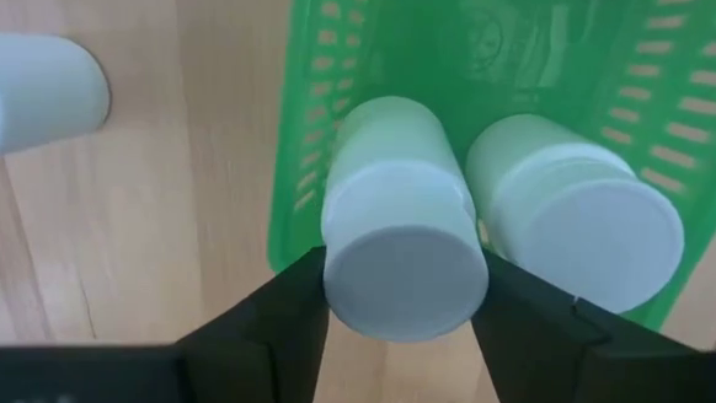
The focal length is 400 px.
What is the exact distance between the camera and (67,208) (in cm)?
19.4

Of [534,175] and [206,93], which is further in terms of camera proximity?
[206,93]

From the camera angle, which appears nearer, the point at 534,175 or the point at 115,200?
the point at 534,175

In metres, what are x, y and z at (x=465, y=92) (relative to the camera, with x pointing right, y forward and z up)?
(0.040, 0.150, 0.041)

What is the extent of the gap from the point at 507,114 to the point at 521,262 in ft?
0.24

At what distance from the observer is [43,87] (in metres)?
0.14

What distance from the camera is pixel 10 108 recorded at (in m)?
0.13

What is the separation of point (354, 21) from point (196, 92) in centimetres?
7.2

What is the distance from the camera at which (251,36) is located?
0.15 metres

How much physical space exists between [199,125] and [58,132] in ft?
0.17

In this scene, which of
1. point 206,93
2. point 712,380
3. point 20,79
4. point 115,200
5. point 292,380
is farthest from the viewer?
point 115,200

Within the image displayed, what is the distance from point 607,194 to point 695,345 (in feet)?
0.48

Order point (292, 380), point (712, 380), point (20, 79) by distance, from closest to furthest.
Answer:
point (712, 380), point (292, 380), point (20, 79)

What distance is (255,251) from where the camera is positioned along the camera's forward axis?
18.9 cm

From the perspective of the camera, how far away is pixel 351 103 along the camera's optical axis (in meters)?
0.15

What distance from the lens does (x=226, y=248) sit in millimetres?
190

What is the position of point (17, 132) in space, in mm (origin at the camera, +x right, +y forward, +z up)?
(-114, 132, 23)

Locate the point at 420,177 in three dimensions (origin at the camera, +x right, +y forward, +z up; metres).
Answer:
(0.014, 0.094, 0.006)

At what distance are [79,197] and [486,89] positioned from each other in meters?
0.19

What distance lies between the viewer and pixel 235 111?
165 millimetres

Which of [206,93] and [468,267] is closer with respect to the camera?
[468,267]

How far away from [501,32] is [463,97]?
0.03m

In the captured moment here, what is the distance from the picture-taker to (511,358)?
0.257ft
